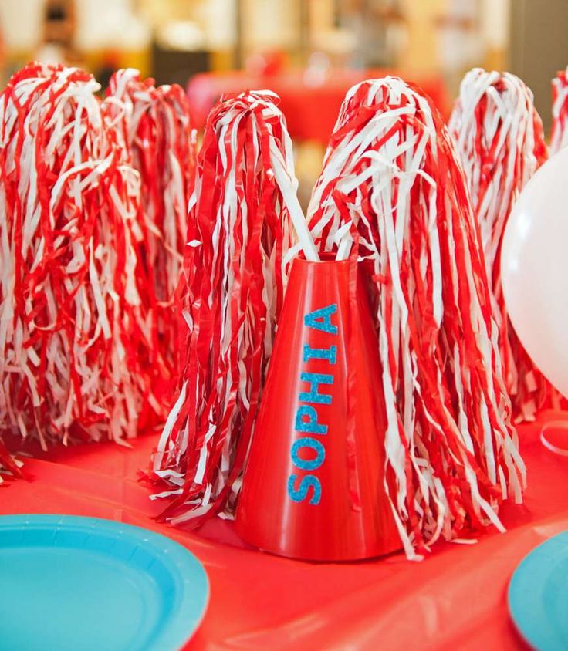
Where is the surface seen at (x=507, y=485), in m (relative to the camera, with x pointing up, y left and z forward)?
(-0.14, -0.20, 0.77)

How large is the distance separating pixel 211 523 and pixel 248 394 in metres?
0.12

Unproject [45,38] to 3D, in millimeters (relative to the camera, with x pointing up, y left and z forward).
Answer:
(1061, 879, 3168)

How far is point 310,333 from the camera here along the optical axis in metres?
0.69

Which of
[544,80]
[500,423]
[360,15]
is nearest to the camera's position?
[500,423]

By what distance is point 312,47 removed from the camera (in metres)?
3.42

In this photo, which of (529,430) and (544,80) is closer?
(529,430)

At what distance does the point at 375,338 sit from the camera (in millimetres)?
703

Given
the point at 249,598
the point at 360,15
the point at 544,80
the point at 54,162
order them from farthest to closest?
1. the point at 360,15
2. the point at 544,80
3. the point at 54,162
4. the point at 249,598

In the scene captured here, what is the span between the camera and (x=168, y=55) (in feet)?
11.0

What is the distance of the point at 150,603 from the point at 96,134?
537mm

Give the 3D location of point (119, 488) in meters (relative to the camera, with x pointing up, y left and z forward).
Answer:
(-0.15, 0.16, 0.81)

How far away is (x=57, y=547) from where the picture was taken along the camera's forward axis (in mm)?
674

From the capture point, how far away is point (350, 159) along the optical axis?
71cm

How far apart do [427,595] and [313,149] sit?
2.69 metres

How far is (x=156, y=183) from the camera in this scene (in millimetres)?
1031

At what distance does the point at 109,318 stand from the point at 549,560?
53cm

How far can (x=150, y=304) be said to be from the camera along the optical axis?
3.33 feet

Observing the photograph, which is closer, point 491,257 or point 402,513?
point 402,513

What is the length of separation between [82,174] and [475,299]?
17.6 inches

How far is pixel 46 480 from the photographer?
828mm

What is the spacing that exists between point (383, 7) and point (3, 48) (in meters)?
1.41
